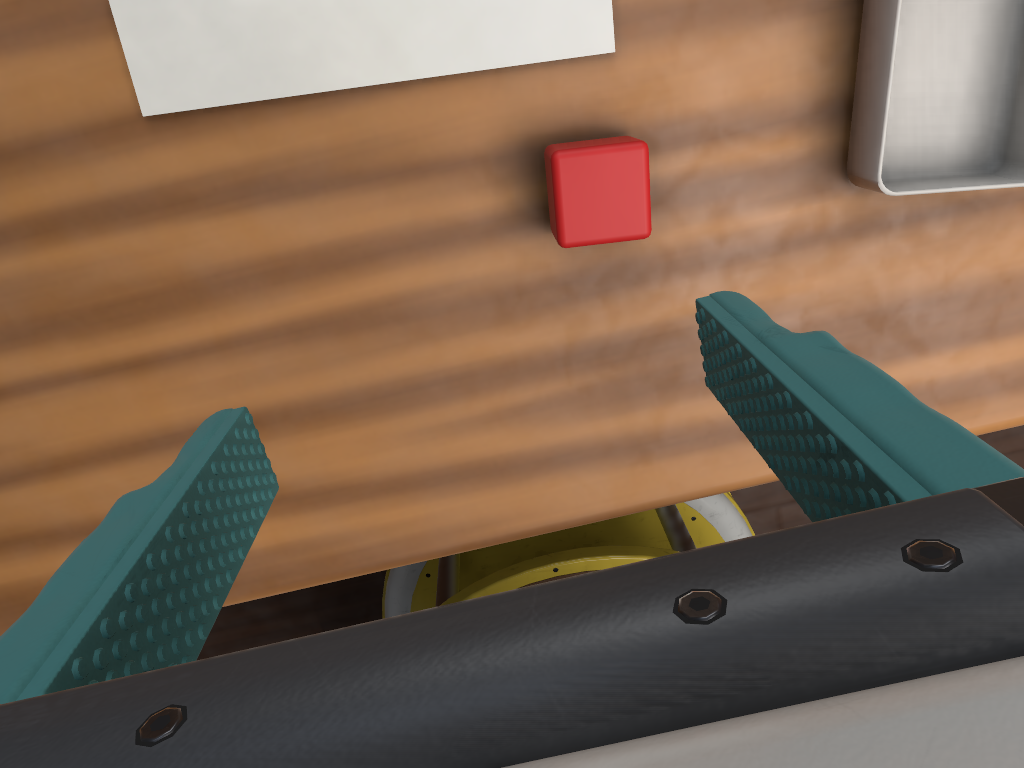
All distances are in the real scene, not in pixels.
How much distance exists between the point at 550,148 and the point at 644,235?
59mm

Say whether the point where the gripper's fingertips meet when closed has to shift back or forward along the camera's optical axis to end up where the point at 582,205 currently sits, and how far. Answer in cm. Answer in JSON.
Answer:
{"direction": "forward", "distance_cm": 15.1}

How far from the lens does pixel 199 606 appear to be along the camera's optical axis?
140mm

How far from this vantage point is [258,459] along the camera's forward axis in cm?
18.1

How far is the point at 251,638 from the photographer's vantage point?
1370mm

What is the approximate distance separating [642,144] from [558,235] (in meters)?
0.054

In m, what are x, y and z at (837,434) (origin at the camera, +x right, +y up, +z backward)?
(0.047, -0.007, -0.109)

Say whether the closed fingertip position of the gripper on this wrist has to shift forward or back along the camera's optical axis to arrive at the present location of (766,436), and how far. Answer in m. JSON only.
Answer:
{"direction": "back", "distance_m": 0.042}

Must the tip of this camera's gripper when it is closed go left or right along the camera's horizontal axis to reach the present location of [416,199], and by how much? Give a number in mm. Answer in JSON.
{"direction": "left", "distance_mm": 39}

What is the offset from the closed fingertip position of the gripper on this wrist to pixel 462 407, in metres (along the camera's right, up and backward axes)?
(-0.019, -0.010, -0.226)

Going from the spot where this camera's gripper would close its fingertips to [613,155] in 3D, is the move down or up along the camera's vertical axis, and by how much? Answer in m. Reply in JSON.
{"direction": "up", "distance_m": 0.103}

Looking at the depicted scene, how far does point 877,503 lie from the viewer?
9.9 cm

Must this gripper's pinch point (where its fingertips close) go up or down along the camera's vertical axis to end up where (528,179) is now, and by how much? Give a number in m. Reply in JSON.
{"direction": "up", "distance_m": 0.103}

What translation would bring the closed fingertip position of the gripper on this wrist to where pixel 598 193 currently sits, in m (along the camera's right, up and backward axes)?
(0.047, 0.088, -0.149)

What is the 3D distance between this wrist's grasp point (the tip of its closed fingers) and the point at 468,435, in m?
0.235

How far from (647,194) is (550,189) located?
45mm

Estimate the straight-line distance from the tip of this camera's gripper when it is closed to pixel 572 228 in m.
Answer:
0.175

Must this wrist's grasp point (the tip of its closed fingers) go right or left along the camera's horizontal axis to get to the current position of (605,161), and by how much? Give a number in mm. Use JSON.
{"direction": "right", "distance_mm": 49}

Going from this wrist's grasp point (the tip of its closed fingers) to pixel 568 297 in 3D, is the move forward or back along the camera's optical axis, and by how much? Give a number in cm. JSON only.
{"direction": "forward", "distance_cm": 20.6}

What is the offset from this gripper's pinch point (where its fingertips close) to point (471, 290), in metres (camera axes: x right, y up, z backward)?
(-0.013, 0.051, -0.202)
